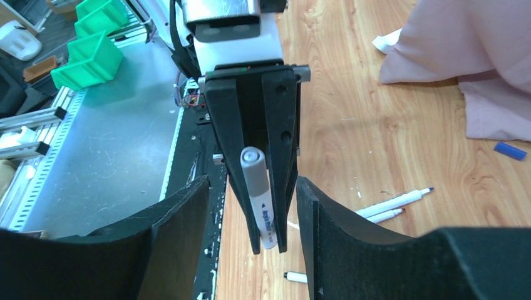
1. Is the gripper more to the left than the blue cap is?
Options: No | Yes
Yes
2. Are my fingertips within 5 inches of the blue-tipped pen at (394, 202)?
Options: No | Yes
No
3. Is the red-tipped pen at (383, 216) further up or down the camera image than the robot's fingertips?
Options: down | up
down
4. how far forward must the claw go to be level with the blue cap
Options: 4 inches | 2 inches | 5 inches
5 inches
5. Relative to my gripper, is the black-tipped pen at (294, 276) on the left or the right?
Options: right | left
right
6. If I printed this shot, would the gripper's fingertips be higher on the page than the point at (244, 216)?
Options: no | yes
yes
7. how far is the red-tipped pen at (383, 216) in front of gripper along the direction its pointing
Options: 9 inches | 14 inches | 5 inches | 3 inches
3 inches
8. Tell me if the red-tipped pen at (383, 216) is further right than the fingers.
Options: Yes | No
Yes
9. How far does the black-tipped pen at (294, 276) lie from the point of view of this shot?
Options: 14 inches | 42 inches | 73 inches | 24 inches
14 inches
